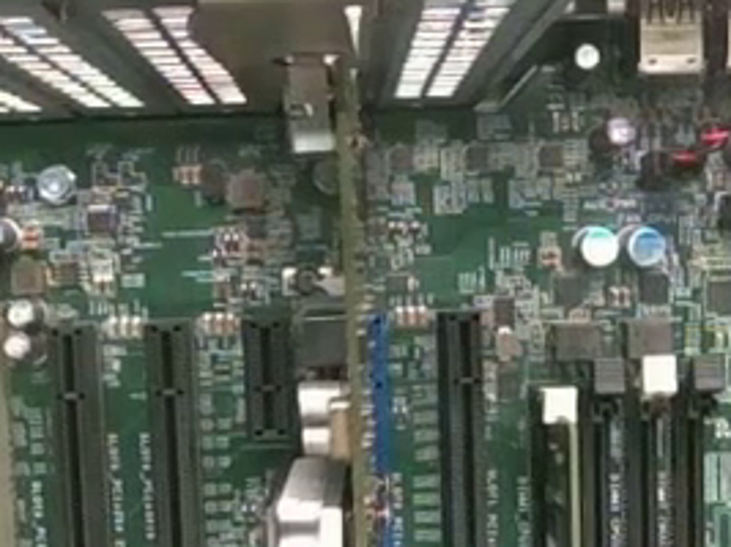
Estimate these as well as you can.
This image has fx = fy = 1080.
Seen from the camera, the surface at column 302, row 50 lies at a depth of 0.151 m.
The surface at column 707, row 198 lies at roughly 0.230 m from the camera.
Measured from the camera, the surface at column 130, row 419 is 0.229 m away.
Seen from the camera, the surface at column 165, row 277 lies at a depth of 0.229 m.
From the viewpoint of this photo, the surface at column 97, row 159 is 0.229 m away.
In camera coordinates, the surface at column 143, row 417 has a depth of 0.229 m.
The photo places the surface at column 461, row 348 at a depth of 0.223 m.
